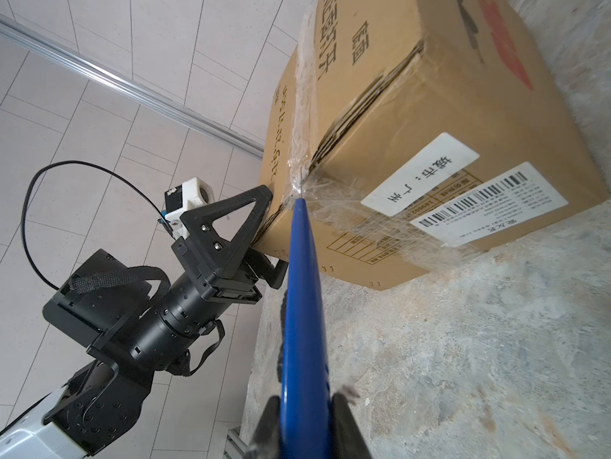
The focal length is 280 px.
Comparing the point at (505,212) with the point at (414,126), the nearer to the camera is the point at (414,126).
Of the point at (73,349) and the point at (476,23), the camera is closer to the point at (476,23).
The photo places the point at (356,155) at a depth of 6.9 in.
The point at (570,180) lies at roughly 7.0 in from the camera.
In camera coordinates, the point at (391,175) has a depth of 7.3 in.
